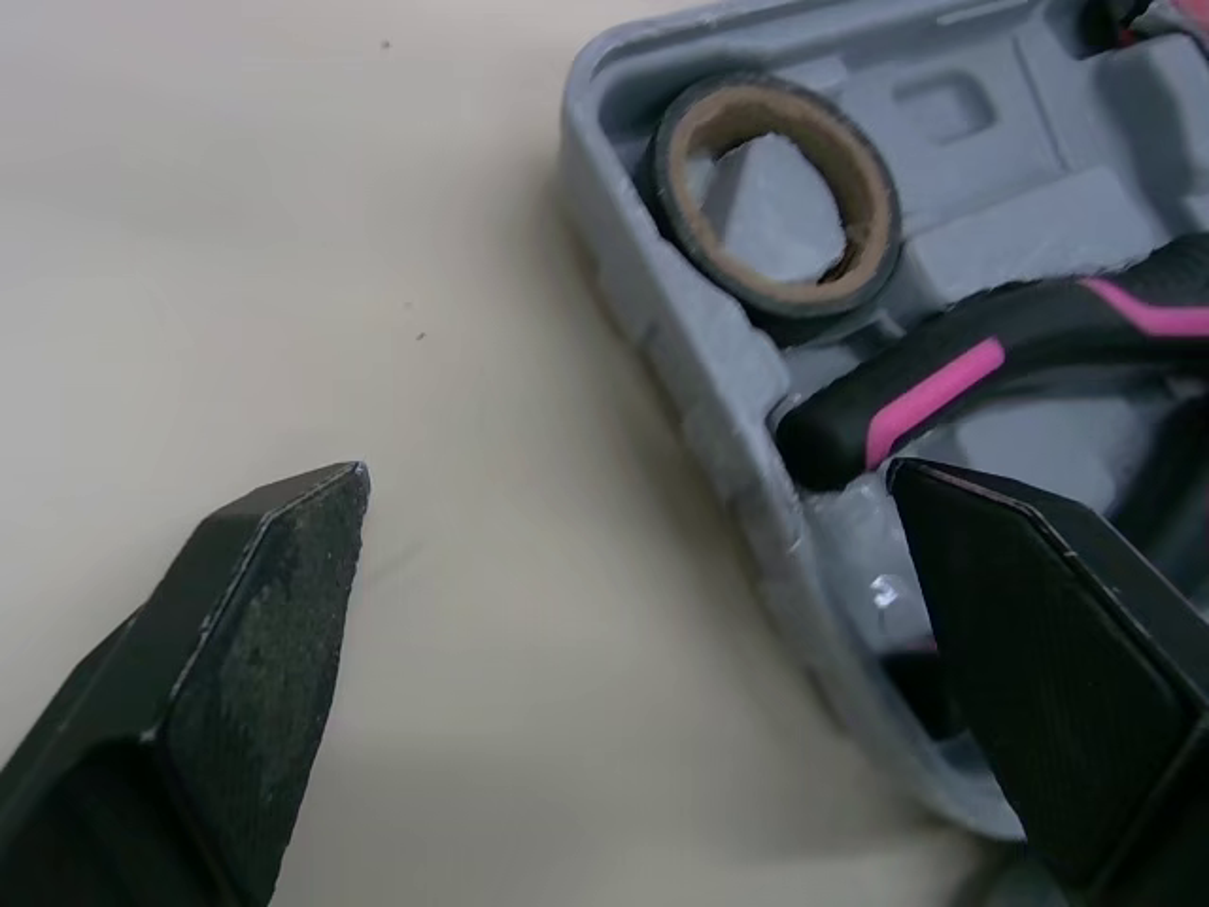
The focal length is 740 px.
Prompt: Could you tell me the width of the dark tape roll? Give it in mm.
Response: It's about 41 millimeters across.

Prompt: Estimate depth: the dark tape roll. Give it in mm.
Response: About 110 millimeters from the camera.

